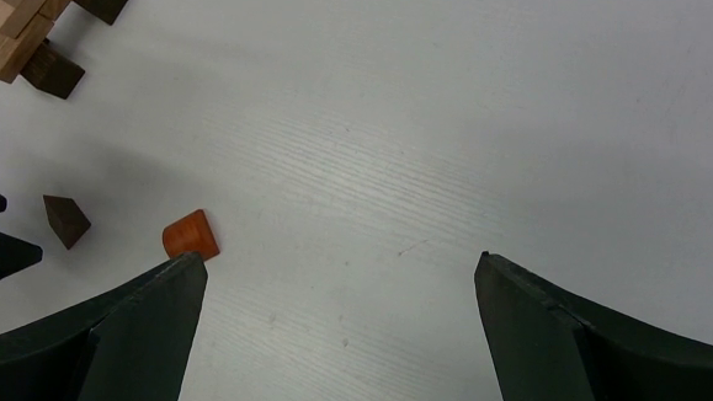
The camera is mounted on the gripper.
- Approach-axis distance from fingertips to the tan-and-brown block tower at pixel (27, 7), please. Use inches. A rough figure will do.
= 10
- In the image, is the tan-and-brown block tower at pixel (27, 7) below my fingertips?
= no
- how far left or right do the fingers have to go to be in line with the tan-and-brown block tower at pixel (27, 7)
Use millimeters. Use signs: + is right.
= -225
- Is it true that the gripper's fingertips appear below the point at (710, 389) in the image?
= no
